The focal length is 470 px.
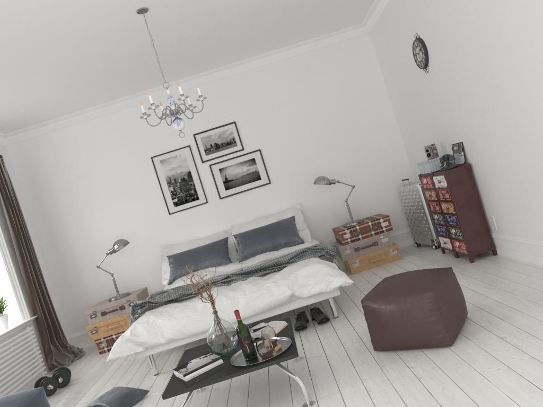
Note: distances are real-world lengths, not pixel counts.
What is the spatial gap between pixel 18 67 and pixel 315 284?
334cm

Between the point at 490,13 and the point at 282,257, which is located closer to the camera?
the point at 490,13

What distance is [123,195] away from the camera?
631cm

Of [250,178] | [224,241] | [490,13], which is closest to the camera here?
[490,13]

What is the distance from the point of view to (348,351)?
3.32 metres

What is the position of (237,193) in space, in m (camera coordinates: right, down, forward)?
(-0.46, -0.14, 6.33)

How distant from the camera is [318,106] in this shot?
6336 mm

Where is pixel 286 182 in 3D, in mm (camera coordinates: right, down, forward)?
(204, -283, 6345)

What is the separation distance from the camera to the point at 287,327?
3245 millimetres

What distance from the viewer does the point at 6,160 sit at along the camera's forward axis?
6.18m

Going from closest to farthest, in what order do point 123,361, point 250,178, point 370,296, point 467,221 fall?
point 370,296 → point 467,221 → point 123,361 → point 250,178

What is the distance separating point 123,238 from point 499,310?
15.5 ft

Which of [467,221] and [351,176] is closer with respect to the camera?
[467,221]

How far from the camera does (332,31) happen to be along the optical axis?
243 inches

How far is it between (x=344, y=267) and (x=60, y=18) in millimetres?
4261

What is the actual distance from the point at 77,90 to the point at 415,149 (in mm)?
4145

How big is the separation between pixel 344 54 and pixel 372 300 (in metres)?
4.20

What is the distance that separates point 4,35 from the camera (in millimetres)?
3666

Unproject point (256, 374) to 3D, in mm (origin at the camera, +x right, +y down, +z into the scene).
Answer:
(-110, 1250, 3436)

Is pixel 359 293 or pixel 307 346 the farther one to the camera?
pixel 359 293

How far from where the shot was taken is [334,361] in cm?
322

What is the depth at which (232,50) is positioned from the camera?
225 inches

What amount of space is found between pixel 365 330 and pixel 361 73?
12.7 ft
